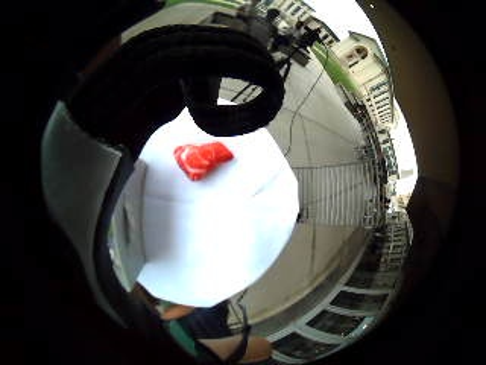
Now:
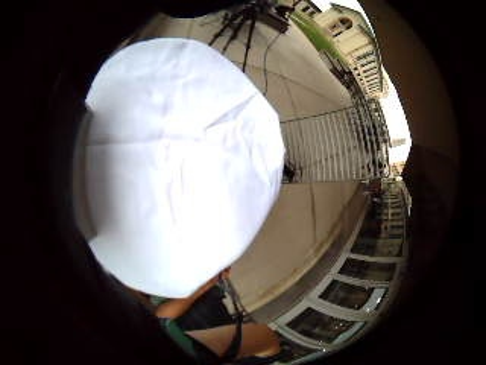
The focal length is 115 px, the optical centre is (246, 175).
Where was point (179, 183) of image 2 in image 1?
[226, 235]
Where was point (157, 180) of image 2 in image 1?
[211, 233]
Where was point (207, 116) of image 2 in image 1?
[248, 188]
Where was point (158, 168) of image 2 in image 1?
[213, 225]
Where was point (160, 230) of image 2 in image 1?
[208, 264]
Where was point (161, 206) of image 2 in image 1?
[212, 249]
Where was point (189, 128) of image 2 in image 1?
[235, 198]
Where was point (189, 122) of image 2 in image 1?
[235, 193]
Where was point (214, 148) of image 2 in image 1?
[251, 213]
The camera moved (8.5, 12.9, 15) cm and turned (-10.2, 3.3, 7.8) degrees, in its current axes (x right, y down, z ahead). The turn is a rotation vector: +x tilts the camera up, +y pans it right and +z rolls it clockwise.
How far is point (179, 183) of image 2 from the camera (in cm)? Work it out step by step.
Match in image 1: (226, 235)
Lens distortion: too large to triangulate
Depth by eye: about 23.4 cm
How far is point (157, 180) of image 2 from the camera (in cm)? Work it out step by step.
Match in image 1: (211, 233)
Lens distortion: too large to triangulate
Depth by eye: about 21.0 cm
